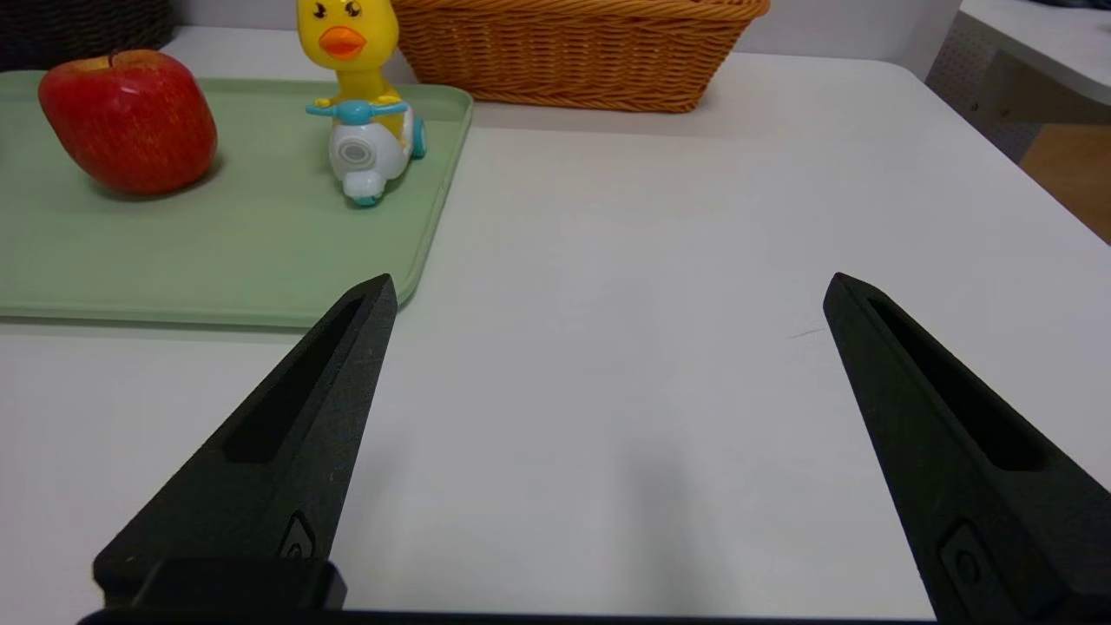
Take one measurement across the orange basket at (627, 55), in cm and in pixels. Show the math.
True size ≈ 23.9 cm
Edge pixels: (405, 56), (726, 56)
Size in pixels = 726 - 405 = 321 px
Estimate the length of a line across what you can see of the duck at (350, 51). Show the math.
True size ≈ 4.5 cm
Edge pixels: (305, 53), (393, 51)
Size in pixels = √((393 - 305)² + (53 - 51)²) = 88 px
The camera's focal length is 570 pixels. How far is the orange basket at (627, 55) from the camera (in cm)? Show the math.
Distance = focal length × true size / size in pixels = 570 × 23.9 / 321 = 42.4 cm
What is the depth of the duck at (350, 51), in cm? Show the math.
Distance = focal length × true size / size in pixels = 570 × 4.5 / 88 = 29.1 cm
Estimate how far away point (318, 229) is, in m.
0.32
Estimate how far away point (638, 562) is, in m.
0.19
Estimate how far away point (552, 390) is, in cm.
24.0
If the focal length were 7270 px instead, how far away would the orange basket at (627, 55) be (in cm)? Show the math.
Distance = focal length × true size / size in pixels = 7270 × 23.9 / 321 = 541.3 cm
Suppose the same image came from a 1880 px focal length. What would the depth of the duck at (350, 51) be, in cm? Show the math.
Distance = focal length × true size / size in pixels = 1880 × 4.5 / 88 = 96.1 cm
